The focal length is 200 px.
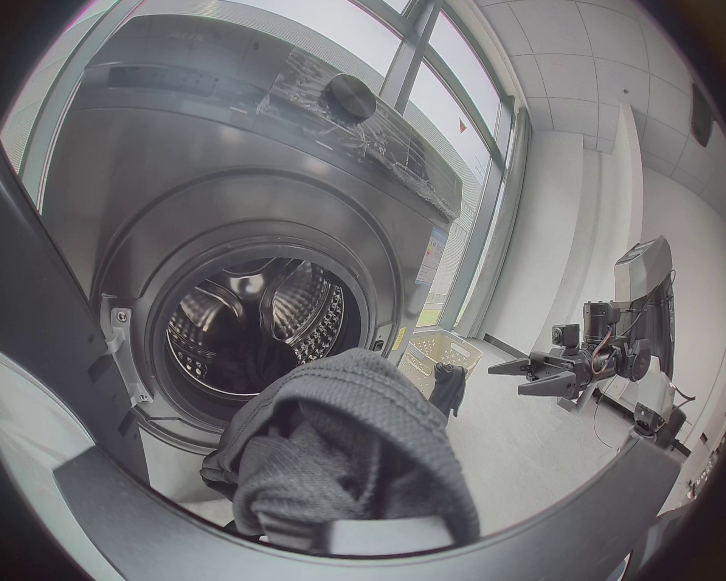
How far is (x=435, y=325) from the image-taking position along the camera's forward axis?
6.737ft

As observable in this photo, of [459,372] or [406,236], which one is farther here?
[459,372]

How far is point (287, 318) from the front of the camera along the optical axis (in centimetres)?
56.1

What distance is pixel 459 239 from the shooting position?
1729 millimetres

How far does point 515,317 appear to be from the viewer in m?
1.82

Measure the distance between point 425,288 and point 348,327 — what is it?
171mm

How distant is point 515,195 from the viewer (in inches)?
65.88

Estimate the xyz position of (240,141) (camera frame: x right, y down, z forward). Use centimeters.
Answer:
(-10.8, -13.1, 12.9)

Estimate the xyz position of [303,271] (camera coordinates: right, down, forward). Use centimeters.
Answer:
(-17.0, -5.2, 54.7)

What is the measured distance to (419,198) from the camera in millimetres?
279

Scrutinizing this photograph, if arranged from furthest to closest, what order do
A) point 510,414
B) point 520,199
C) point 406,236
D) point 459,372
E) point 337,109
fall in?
point 520,199, point 510,414, point 459,372, point 406,236, point 337,109

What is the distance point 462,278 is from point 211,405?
2.09 m

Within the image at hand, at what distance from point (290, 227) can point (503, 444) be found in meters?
1.19

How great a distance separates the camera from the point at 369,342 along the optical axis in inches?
14.09

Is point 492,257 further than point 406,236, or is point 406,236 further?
point 492,257

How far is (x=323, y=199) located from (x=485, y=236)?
204.2cm

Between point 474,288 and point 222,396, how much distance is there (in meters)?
2.16

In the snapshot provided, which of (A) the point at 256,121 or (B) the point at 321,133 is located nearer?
(A) the point at 256,121

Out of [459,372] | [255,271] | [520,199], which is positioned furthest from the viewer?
[520,199]

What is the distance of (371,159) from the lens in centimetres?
20.7

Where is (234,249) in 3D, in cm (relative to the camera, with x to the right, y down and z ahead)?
(-12.4, -4.0, 16.8)

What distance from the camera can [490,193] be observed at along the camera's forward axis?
166.2cm

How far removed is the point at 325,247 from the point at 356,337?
17.3 centimetres
